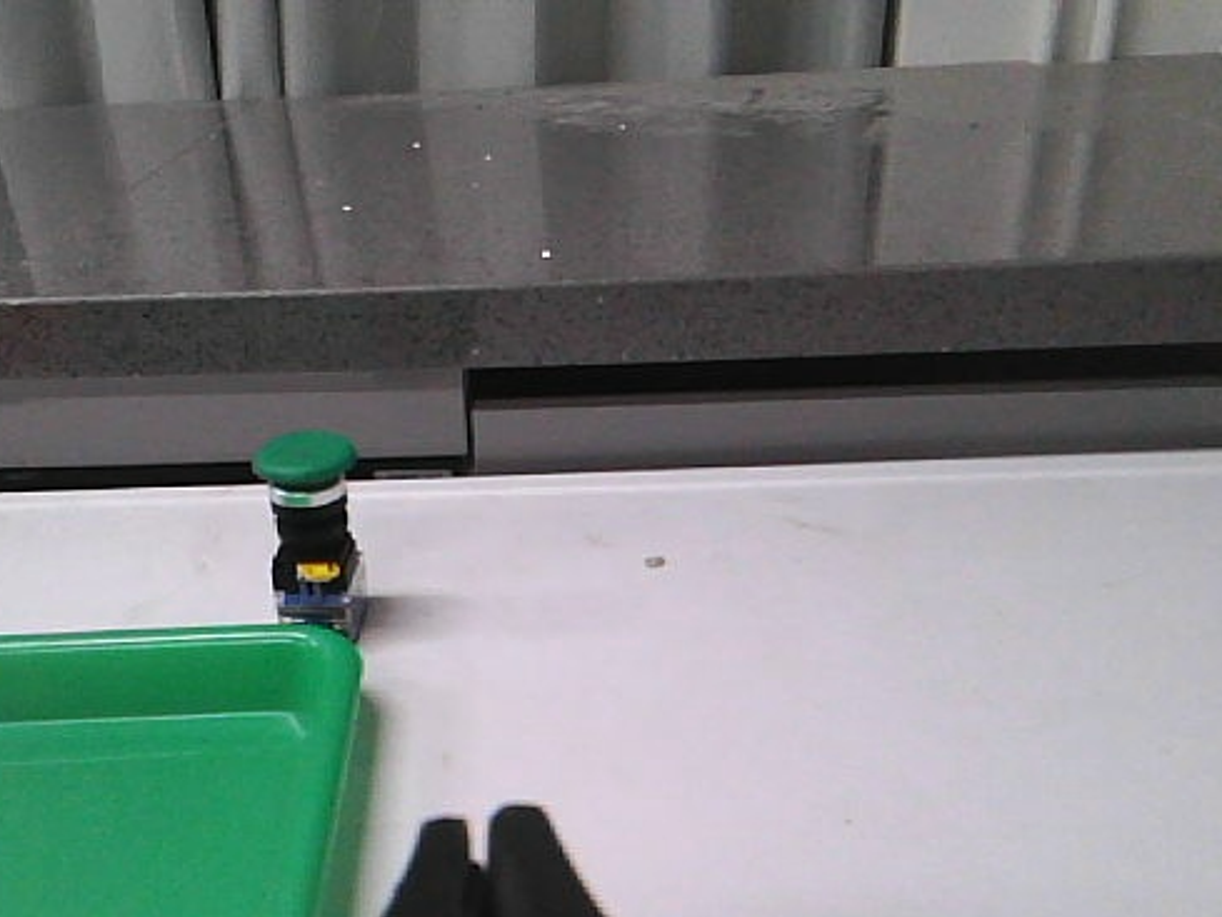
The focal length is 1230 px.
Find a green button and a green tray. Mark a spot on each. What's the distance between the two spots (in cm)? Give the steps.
Green button: at (308, 460), depth ~ 44.9 cm
Green tray: at (1, 875), depth ~ 37.5 cm
Difference in the image plane ~ 15.6 cm
Depth difference = 44.9 - 37.5 = 7.4 cm
Total distance = sqrt(difference in the image plane**2 + depth difference**2) = sqrt(15.6**2 + 7.4**2) = 17.3 cm
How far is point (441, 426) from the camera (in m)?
0.61
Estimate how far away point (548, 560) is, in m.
0.53
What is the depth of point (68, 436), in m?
0.62
